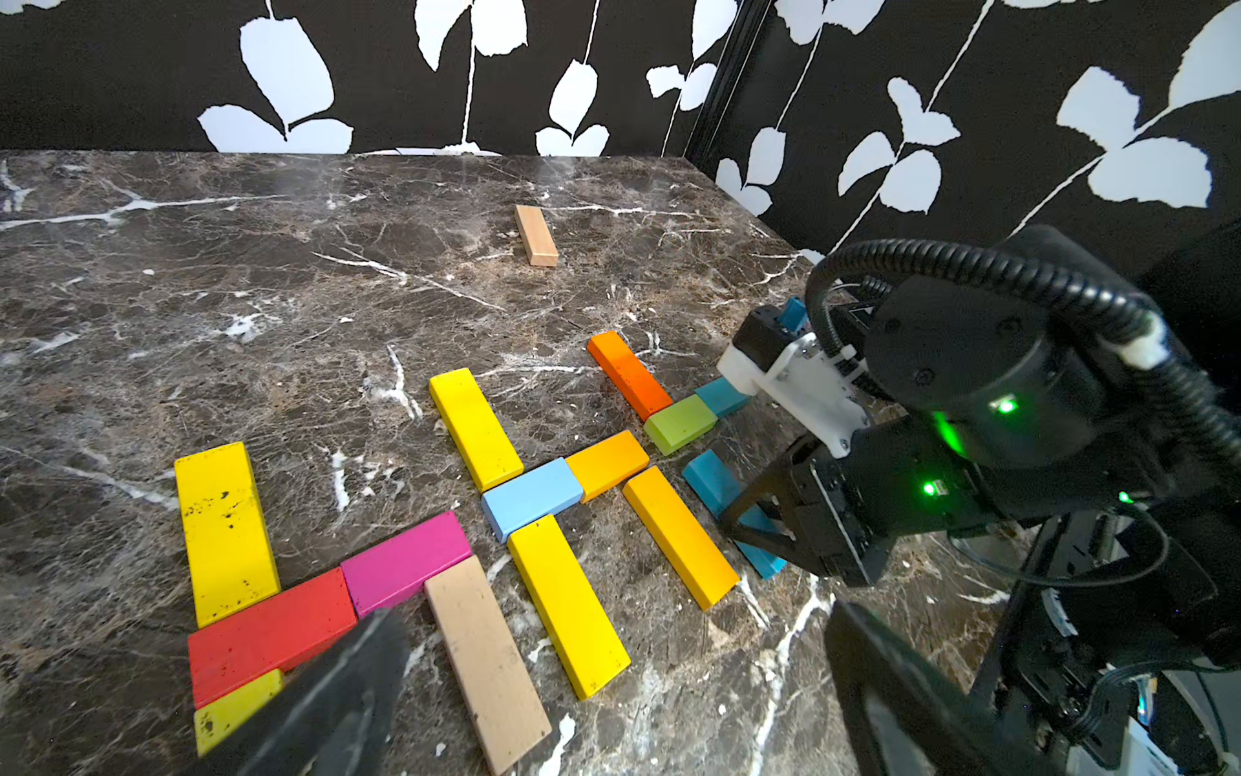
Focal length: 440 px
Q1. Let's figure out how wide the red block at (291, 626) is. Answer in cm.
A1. About 3.2 cm.

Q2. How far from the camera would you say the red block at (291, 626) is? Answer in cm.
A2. I'd estimate 20.3 cm.

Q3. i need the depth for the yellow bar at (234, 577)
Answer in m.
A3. Maybe 0.208 m.

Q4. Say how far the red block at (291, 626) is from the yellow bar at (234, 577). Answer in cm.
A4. Looks like 3.6 cm.

